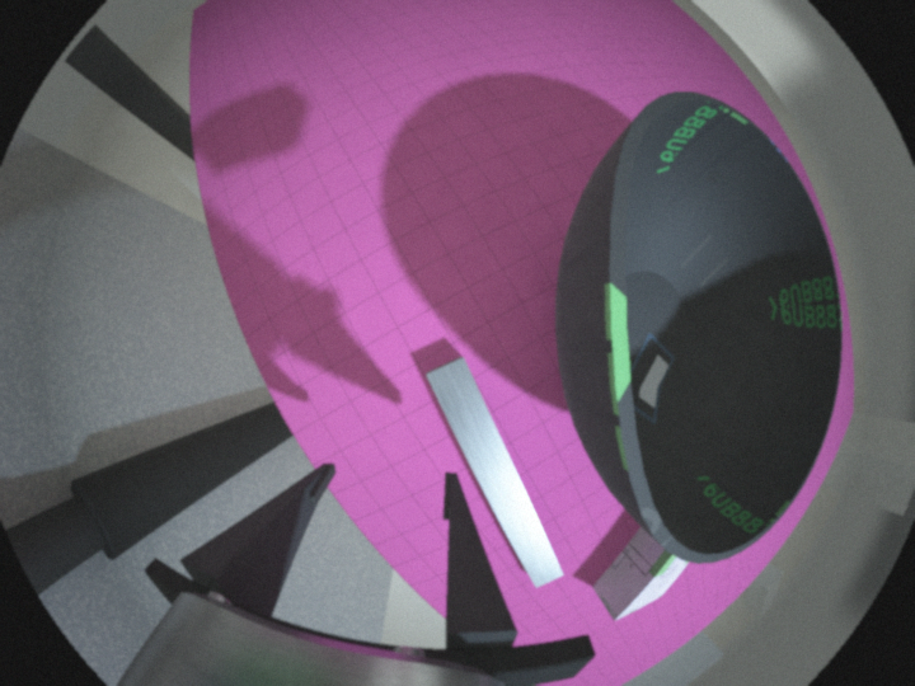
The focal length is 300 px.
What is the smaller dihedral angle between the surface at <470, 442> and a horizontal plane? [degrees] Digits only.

0

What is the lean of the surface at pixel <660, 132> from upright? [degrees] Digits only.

5

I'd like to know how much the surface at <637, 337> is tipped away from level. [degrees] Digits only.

0

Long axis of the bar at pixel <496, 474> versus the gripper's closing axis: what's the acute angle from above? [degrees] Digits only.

64

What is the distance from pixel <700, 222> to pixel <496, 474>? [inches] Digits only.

6

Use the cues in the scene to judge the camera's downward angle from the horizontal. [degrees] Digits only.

86

